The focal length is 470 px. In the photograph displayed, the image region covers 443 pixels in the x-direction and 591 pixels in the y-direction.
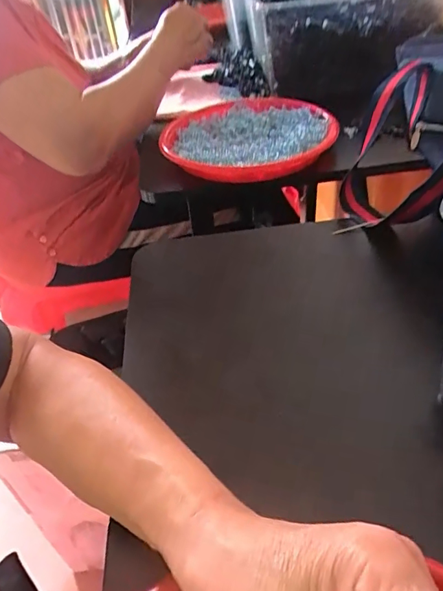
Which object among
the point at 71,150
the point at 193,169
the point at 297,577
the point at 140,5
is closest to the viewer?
the point at 297,577

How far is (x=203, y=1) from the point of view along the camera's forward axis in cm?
159.8

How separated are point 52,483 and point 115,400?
1.801 feet

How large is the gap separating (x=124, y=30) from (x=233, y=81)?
1511mm

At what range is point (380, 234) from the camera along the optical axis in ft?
1.583

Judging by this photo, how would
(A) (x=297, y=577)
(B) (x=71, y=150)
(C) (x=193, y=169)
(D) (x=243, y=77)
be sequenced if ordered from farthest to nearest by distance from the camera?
(D) (x=243, y=77), (B) (x=71, y=150), (C) (x=193, y=169), (A) (x=297, y=577)

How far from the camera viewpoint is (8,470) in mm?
703

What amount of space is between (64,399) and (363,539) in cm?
20.2

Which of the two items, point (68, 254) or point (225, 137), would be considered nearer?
point (225, 137)

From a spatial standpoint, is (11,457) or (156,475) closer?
(156,475)

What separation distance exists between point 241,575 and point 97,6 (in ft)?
8.064

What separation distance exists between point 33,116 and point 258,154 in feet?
1.062

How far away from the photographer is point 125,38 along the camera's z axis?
80.80 inches

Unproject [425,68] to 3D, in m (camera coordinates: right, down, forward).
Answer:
(0.194, -0.215, 0.444)

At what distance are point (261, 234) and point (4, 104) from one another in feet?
1.429

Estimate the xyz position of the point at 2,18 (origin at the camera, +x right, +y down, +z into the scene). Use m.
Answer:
(-0.289, -0.366, 0.619)

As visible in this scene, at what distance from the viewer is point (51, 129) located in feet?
2.191

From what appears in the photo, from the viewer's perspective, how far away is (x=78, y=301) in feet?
3.967

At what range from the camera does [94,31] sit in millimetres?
2202

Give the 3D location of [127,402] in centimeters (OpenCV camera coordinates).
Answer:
(-5.7, 6.6, 28.7)

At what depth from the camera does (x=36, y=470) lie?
2.351ft

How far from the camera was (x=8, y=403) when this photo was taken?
333 millimetres

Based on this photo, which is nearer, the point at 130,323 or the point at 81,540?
the point at 130,323
